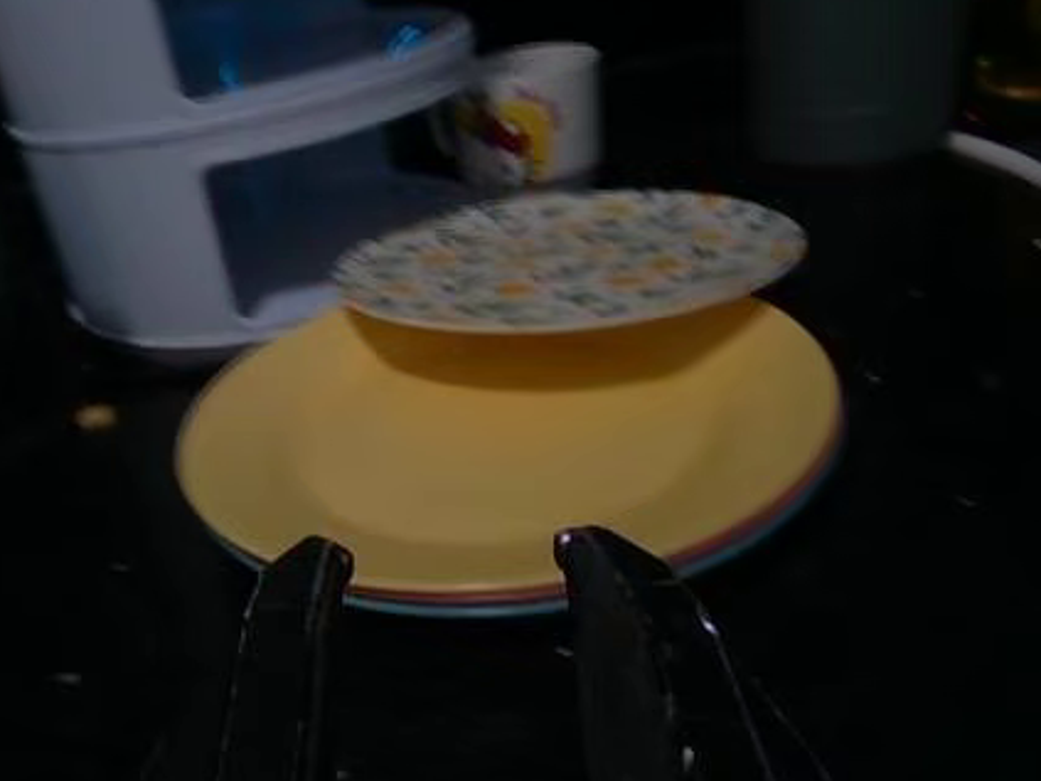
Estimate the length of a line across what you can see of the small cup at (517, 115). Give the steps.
Real size ≈ 8.6 cm
Edge pixels: (444, 115), (599, 115)
Apparent size = 599 - 444 = 155 px
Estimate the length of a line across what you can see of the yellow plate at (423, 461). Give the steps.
Real size ≈ 20.4 cm
Edge pixels: (178, 469), (832, 450)
Apparent size = √((832 - 178)² + (469 - 450)²) = 654 px
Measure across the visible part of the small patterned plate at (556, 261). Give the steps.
Real size ≈ 19.0 cm
Edge pixels: (335, 269), (800, 254)
Apparent size = √((800 - 335)² + (269 - 254)²) = 465 px
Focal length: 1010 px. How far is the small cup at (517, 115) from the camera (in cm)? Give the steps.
Depth = focal length × real size / apparent size = 1010 × 8.6 / 155 = 56.0 cm
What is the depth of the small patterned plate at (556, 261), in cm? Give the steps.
Depth = focal length × real size / apparent size = 1010 × 19.0 / 465 = 41.3 cm
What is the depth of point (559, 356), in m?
0.375
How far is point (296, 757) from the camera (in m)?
0.072
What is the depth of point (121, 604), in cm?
32.3
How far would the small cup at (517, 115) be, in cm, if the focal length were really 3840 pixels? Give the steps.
Depth = focal length × real size / apparent size = 3840 × 8.6 / 155 = 213.1 cm
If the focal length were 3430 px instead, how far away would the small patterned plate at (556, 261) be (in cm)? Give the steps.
Depth = focal length × real size / apparent size = 3430 × 19.0 / 465 = 140.2 cm
